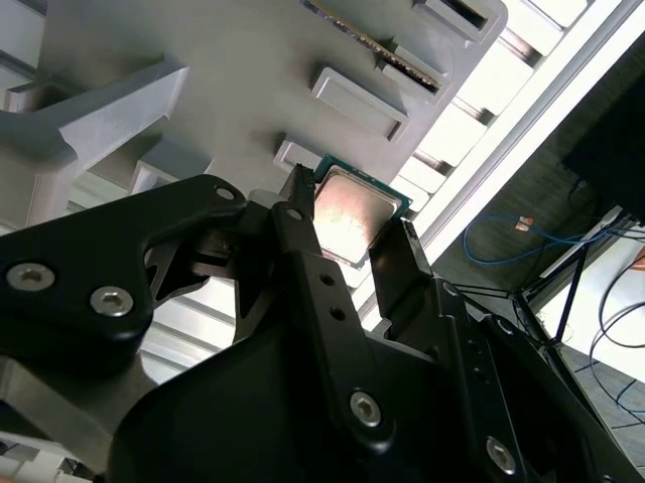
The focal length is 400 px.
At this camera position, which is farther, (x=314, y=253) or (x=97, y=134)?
(x=97, y=134)

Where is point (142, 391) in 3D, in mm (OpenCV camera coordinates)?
(-29, 25, 65)

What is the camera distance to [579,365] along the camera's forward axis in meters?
1.52

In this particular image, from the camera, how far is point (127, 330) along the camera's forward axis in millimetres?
62

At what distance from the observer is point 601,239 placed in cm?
111.6

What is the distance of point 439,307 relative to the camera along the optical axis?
108 mm

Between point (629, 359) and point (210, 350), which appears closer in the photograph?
point (210, 350)

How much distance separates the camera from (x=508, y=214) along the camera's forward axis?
1238 millimetres

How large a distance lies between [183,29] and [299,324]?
0.672 ft

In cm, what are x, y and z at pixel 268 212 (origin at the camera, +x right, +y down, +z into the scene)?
(-1.5, -0.8, 11.5)

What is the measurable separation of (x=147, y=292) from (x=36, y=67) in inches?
9.31

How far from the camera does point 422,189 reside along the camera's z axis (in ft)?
0.90

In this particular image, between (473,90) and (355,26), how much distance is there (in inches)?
3.17

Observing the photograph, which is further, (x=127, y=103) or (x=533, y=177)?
(x=533, y=177)

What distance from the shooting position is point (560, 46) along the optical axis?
22.5 centimetres

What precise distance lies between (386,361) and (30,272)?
0.07 metres

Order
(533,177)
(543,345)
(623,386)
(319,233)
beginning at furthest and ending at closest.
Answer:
(623,386), (533,177), (543,345), (319,233)

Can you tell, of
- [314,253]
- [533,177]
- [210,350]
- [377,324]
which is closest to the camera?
[314,253]

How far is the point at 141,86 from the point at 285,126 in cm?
8.7

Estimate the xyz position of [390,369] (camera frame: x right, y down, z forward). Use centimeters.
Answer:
(1.4, 2.7, 8.2)

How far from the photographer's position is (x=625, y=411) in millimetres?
1694

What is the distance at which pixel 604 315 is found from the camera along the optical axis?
1.26 meters

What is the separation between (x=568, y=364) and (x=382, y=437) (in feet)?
5.88
